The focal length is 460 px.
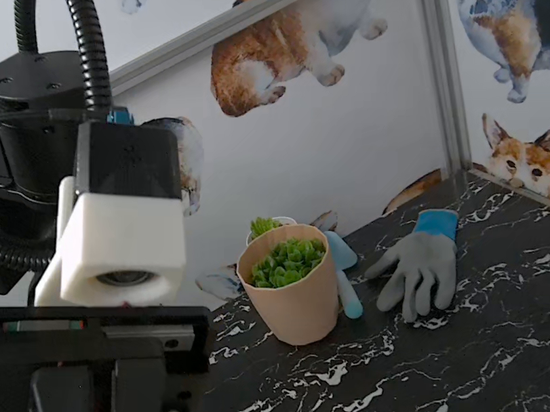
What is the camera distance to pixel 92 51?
0.524ft

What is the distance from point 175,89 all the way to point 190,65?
0.135 ft

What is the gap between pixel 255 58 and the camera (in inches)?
28.60

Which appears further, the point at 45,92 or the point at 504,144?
the point at 504,144

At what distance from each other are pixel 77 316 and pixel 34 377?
0.105ft

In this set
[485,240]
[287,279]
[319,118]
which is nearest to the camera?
[287,279]

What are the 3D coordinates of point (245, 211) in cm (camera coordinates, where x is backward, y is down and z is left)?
(-81.8, 0.9, 5.9)

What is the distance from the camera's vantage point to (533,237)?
72.1cm

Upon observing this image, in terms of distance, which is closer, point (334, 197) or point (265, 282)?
point (265, 282)

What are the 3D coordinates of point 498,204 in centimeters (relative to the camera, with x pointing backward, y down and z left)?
(-80.2, -0.4, -35.1)

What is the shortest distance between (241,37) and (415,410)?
532mm

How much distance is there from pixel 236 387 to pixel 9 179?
529 millimetres

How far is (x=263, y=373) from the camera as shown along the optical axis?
2.205 ft

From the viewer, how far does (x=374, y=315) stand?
0.694 m

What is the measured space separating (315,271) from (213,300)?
296 millimetres

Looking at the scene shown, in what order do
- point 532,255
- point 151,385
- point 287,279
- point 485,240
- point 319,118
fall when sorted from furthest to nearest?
point 319,118 → point 485,240 → point 532,255 → point 287,279 → point 151,385

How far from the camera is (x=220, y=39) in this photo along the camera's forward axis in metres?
0.682

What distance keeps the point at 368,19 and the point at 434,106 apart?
21.1cm

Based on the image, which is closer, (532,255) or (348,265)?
(532,255)

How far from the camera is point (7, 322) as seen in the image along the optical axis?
163 mm

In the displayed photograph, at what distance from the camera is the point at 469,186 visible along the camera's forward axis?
0.860 meters

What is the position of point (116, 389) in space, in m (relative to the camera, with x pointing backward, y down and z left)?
(-0.160, 0.062, 0.058)

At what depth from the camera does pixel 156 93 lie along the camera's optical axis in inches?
26.97
